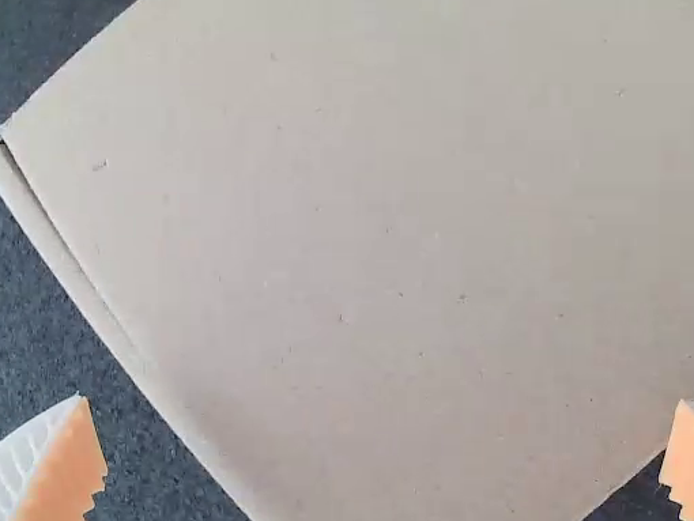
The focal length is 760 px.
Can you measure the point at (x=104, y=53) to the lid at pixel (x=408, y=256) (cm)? 7 cm.
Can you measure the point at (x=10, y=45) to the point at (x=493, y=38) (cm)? 18 cm.
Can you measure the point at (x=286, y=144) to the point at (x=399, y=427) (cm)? 5 cm.
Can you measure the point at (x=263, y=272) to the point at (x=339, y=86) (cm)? 4 cm.
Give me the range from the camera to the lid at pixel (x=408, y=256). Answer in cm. 13 cm.
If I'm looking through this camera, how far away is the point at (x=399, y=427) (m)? 0.13 m.
